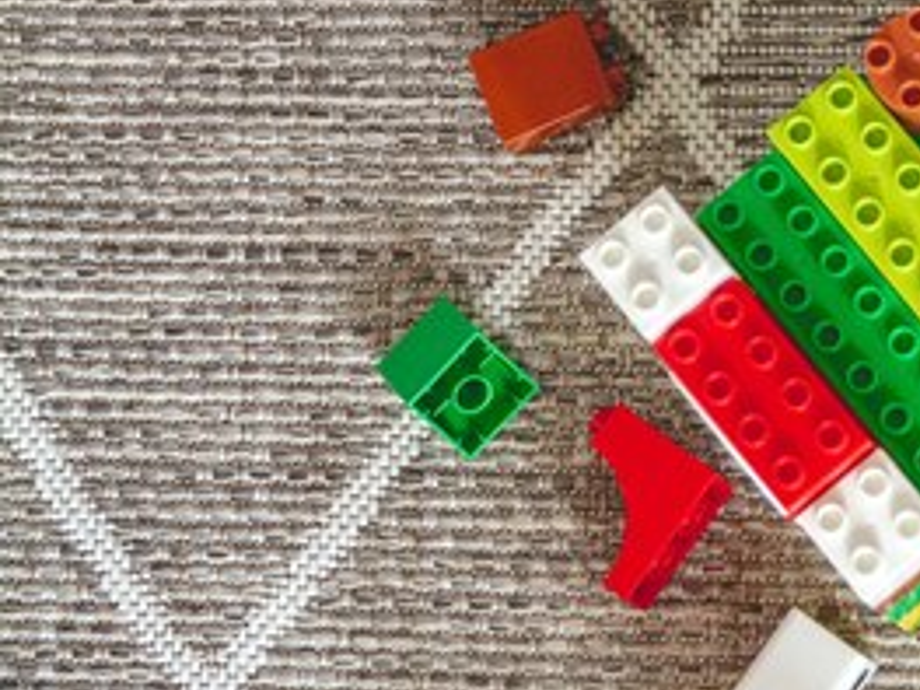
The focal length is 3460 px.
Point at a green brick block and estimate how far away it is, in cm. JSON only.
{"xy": [869, 345], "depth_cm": 101.8}
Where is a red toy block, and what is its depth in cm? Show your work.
Position in the image: (764, 397)
Opposite edges: (694, 309), (830, 485)
Span in pixels = √((830 - 694)² + (485 - 309)²) = 222 px
Real span ≈ 6.5 cm
Distance = focal length × real span / span in pixels = 3460 × 6.5 / 222 = 101.3 cm
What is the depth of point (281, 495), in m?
1.094
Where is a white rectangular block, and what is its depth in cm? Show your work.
Position in the image: (876, 530)
Opposite edges: (837, 481), (918, 579)
Span in pixels = √((918 - 837)² + (579 - 481)²) = 127 px
Real span ≈ 3.6 cm
Distance = focal length × real span / span in pixels = 3460 × 3.6 / 127 = 98.1 cm
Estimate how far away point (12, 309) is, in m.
1.121
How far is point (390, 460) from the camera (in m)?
1.091
